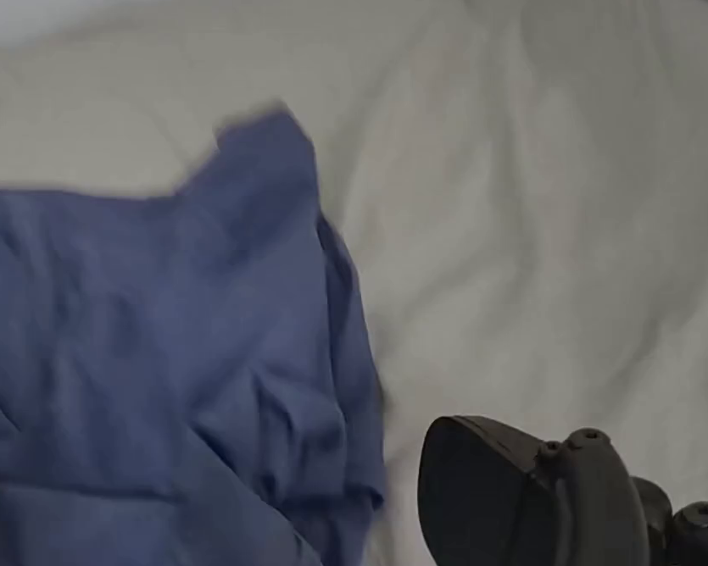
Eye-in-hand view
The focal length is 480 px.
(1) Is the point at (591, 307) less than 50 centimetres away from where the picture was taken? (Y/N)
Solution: Y
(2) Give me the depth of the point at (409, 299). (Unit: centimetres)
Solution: Around 29.9 centimetres.
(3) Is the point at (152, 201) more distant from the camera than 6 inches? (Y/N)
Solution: Y
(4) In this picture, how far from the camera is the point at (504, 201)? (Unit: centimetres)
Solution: The depth is 33.8 centimetres.
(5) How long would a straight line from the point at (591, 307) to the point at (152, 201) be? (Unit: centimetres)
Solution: About 32.0 centimetres, straight-line.
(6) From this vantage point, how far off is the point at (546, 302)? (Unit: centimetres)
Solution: About 28.7 centimetres.
